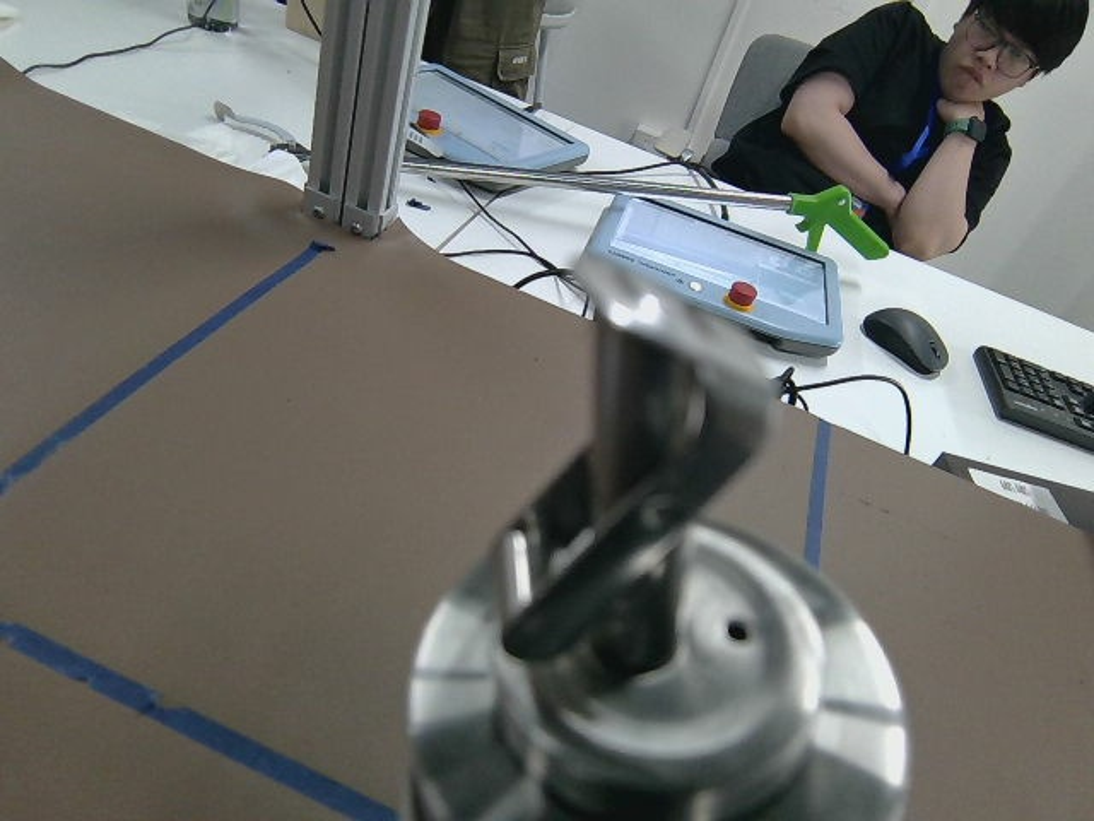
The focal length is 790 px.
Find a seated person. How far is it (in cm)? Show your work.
Position in the image: (905, 120)
Endpoints: (819, 43), (1011, 149)
Span in pixels = sqrt((1011 - 819)^2 + (149 - 43)^2) = 219 px
Actual span ≈ 42.5 cm
Depth = focal length * actual span / span in pixels = 790 * 42.5 / 219 = 153.3 cm
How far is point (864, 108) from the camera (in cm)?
153.6
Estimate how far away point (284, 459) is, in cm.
42.9
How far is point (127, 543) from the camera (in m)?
0.366
